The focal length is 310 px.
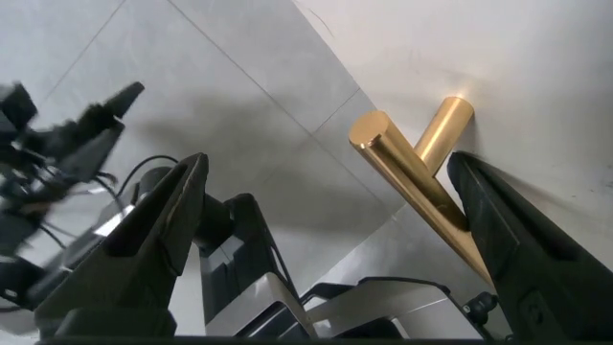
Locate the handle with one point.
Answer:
(412, 177)

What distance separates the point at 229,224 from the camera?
0.76 m

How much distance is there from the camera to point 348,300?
81.8 centimetres
